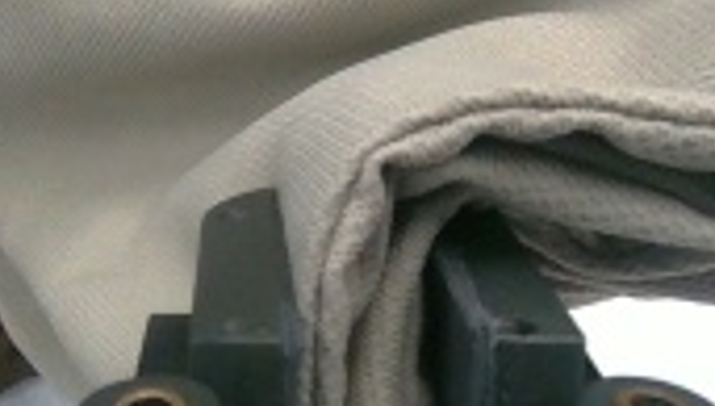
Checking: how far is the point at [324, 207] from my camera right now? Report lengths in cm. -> It's about 8.0 cm away.
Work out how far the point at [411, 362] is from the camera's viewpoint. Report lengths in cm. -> Estimated at 8.5 cm.
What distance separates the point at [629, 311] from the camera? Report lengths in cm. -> Depth: 32.6 cm.
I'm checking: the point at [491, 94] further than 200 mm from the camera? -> nope
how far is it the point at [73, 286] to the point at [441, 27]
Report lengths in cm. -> It comes to 5.4 cm.
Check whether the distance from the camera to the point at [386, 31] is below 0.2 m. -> yep
